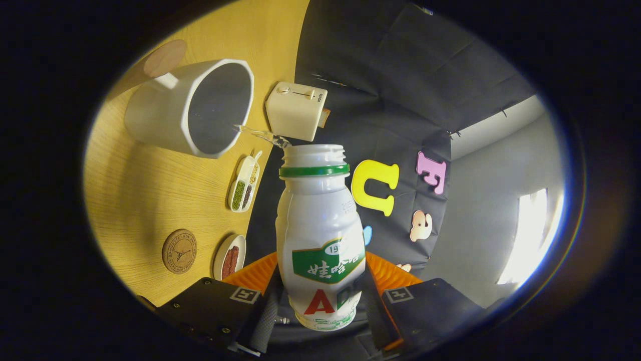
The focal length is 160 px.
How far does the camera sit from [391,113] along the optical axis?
1119 millimetres

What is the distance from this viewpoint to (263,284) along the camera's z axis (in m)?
0.080

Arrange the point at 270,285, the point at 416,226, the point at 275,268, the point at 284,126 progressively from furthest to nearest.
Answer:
1. the point at 416,226
2. the point at 284,126
3. the point at 275,268
4. the point at 270,285

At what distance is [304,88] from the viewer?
54.8cm

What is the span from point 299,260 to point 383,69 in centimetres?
121.3

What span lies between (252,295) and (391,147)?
3.965 ft

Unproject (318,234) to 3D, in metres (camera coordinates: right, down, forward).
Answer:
(-0.003, 0.028, 0.082)

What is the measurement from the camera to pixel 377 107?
3.598 feet

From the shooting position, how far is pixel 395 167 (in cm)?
106.4

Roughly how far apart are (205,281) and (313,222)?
0.080 meters

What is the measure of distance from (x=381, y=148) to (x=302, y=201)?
1099mm

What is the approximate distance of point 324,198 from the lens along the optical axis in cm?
8.6

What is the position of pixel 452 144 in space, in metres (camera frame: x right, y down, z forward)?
(1.472, -0.556, 1.392)

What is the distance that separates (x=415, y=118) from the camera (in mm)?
1158

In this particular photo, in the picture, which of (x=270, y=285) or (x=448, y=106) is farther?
(x=448, y=106)

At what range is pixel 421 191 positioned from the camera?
3.581ft

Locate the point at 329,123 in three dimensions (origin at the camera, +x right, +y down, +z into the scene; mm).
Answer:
(35, -472, 996)

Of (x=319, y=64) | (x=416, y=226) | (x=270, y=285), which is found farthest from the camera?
(x=416, y=226)

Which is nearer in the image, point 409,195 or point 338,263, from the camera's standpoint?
point 338,263

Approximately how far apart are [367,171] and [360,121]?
41.3 cm

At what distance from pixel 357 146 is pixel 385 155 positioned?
21.7 centimetres

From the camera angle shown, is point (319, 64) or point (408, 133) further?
point (408, 133)

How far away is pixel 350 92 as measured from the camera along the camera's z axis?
1.048 meters
